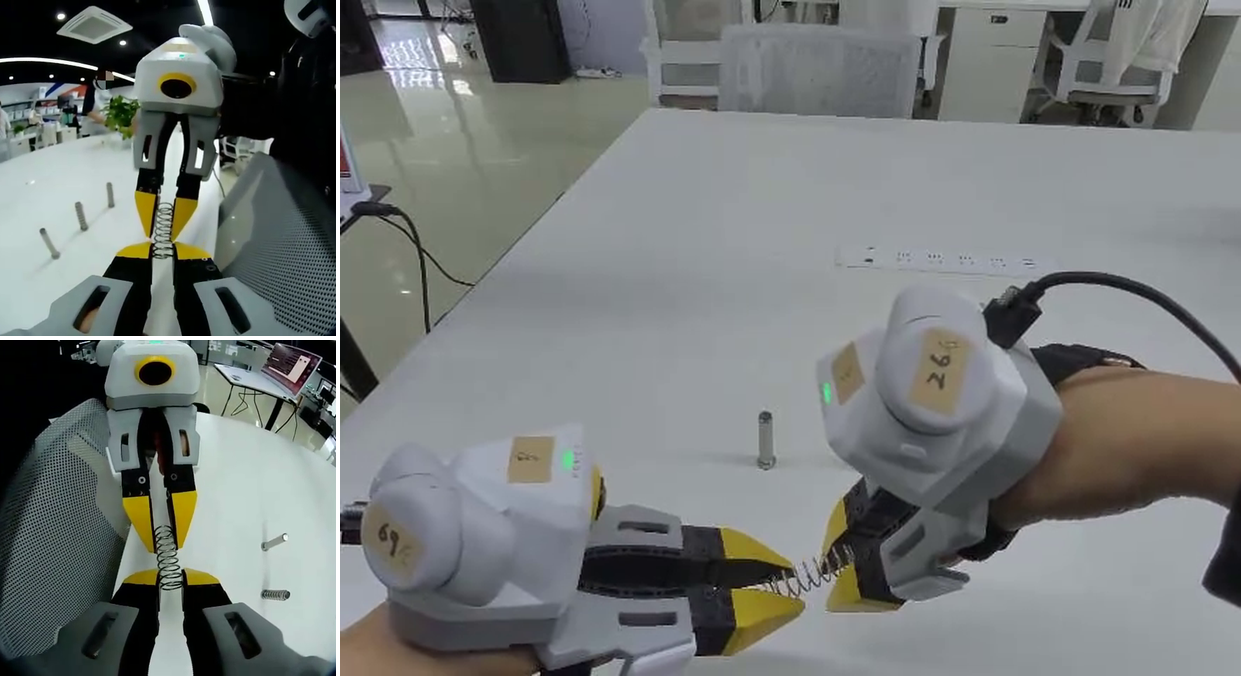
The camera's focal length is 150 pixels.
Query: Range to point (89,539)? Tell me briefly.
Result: Around 19.1 centimeters.
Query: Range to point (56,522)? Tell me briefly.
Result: Around 14.3 centimeters.
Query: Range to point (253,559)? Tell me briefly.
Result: Around 20.0 centimeters.
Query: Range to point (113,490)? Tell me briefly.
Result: Around 23.7 centimeters.
